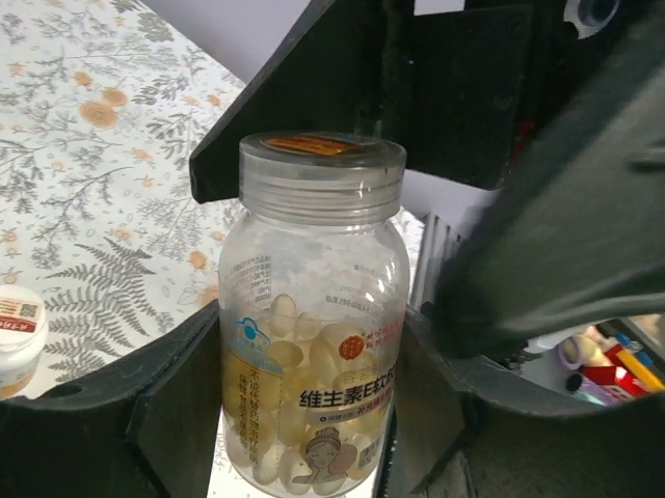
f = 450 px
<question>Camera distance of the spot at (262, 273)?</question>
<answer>3.9 inches.</answer>
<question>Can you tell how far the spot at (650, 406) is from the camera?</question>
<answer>1.5 inches.</answer>
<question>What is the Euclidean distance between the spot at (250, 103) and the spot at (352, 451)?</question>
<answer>3.7 inches.</answer>
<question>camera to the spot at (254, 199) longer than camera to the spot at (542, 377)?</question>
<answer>No.</answer>
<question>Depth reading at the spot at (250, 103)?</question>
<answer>4.7 inches.</answer>
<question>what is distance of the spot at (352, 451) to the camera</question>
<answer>4.5 inches.</answer>
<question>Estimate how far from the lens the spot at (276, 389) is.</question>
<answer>4.1 inches.</answer>
